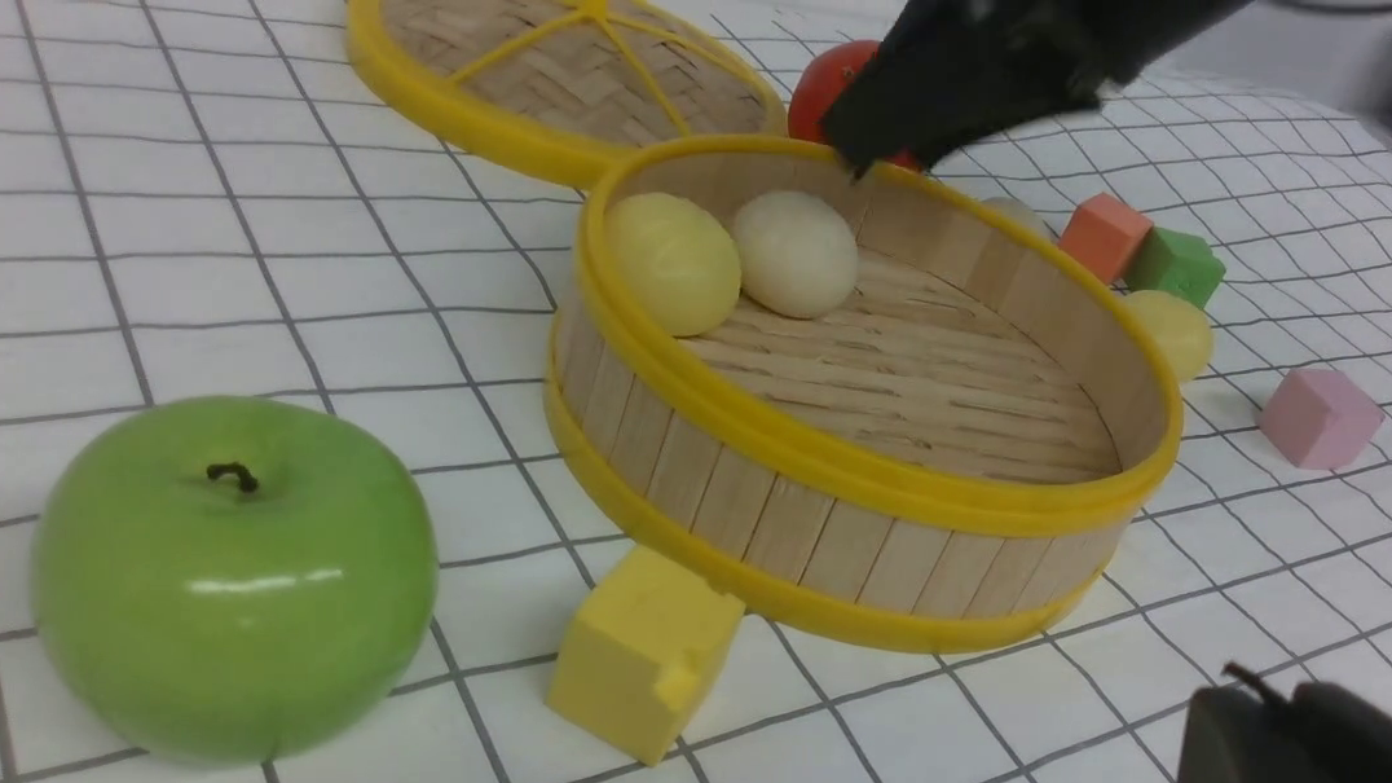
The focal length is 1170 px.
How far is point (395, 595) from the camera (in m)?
0.246
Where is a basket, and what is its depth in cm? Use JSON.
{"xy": [890, 461], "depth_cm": 31.9}
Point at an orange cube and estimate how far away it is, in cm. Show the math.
Position in the image: (1108, 228)
Edge pixels: (1072, 217), (1133, 254)
Size in the image = √((1133 − 1072)² + (254 − 217)²) = 71 px
True size ≈ 3.8 cm
Depth = focal length × true size ÷ size in the image = 1170 × 3.8 ÷ 71 = 62.6 cm
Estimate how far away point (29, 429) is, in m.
0.314
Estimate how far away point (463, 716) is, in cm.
29.1
